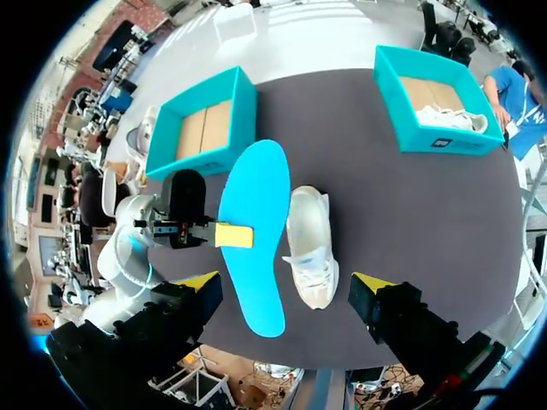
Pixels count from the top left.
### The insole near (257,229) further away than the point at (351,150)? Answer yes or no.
no

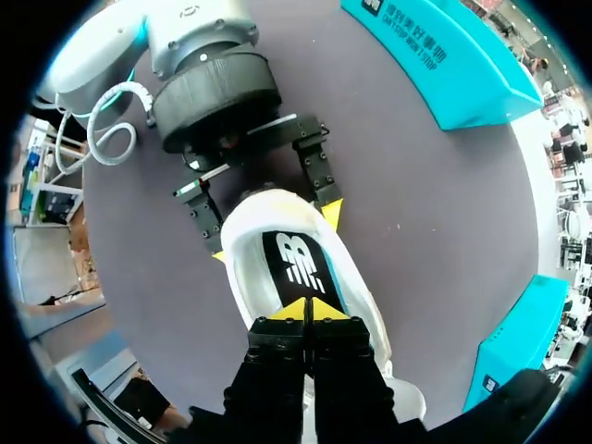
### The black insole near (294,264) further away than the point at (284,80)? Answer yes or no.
no

